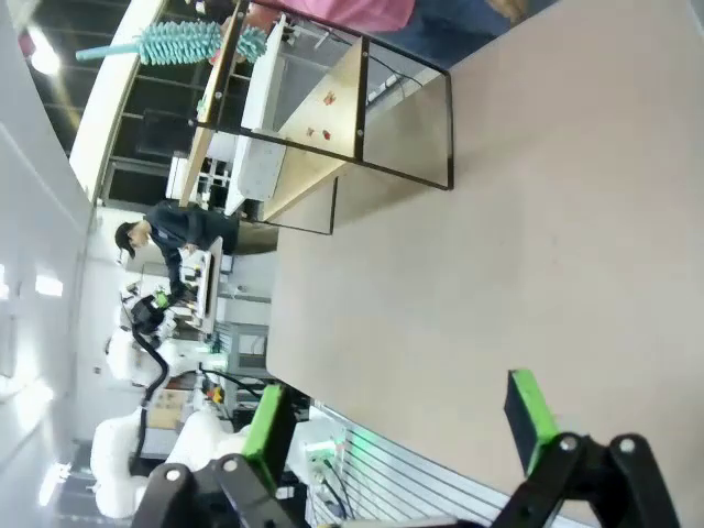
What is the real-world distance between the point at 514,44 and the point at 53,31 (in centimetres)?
602.8

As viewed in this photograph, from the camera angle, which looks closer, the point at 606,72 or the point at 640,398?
the point at 640,398

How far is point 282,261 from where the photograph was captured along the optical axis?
3.921 ft

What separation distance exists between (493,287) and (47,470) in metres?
5.29

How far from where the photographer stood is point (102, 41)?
12.799 feet

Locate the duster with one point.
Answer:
(187,44)

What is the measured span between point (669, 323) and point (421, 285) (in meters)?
0.37

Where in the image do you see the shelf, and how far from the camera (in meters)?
(330, 133), 0.547 meters

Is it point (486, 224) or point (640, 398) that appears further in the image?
point (486, 224)

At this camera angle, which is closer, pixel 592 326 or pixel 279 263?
pixel 592 326

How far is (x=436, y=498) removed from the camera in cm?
66.6

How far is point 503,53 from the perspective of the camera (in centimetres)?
47.2

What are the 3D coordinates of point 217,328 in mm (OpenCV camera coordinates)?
(-928, 389, 2578)

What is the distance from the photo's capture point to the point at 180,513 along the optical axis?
0.08m

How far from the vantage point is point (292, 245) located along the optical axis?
3.713 feet

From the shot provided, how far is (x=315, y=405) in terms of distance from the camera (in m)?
1.19

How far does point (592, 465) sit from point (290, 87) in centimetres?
229.0

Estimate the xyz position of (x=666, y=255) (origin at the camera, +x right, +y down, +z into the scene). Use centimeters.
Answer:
(27.7, -1.4, 27.2)

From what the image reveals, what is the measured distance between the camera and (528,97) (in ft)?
1.41
